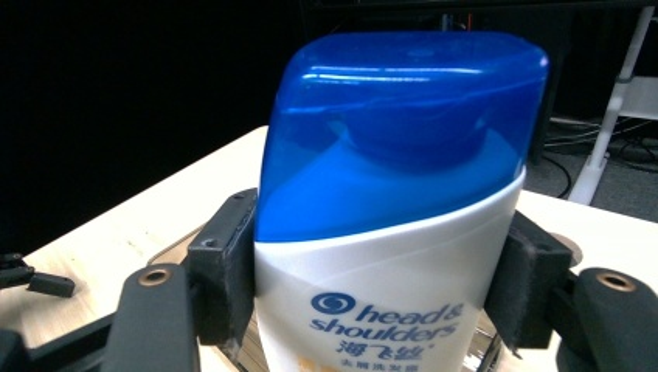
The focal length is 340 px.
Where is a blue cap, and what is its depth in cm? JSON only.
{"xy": [405, 112], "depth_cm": 5.3}
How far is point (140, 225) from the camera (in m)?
0.478
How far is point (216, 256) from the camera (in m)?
0.068
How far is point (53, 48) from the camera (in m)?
0.786
